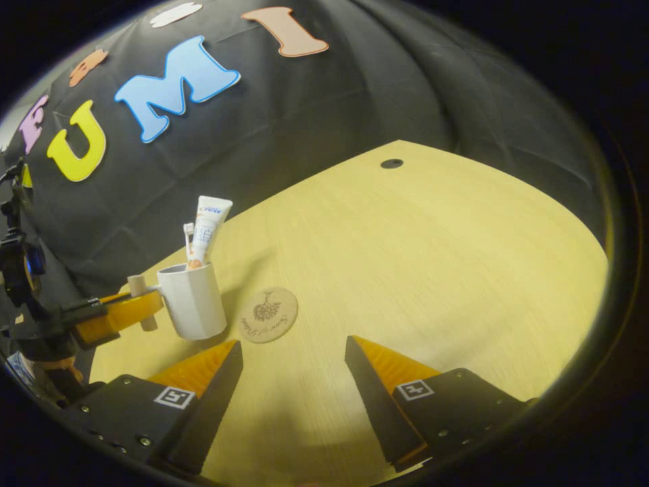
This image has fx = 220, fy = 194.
I need the actual distance from the spot at pixel (453, 171) to the light wooden table at (428, 257), not the on-screen one.
Options: 10 cm | 20 cm | 28 cm | 14 cm
Answer: 28 cm
Estimate the true distance between the handle at (136, 287) and the round wooden coaster at (268, 314).
Options: 11 cm | 18 cm
Answer: 18 cm
From where the camera stands, is the round wooden coaster at (268, 314) or the spot at pixel (170, 145) closer?
Options: the round wooden coaster at (268, 314) | the spot at pixel (170, 145)
Answer: the round wooden coaster at (268, 314)
In terms of distance from the camera, does the light wooden table at (428, 257) exceed the handle at (136, 287)?
Options: No | Yes
Answer: Yes
What's the depth to the cup at (193, 301)?
Options: 11 cm | 22 cm
Answer: 22 cm
Report the point-to-point distance between the spot at pixel (282, 191) and the cup at (193, 301).
Options: 49 cm | 34 cm | 24 cm
Answer: 49 cm
What is the depth value of the spot at pixel (183, 256)?
Options: 93 cm | 155 cm | 34 cm | 56 cm
Answer: 56 cm
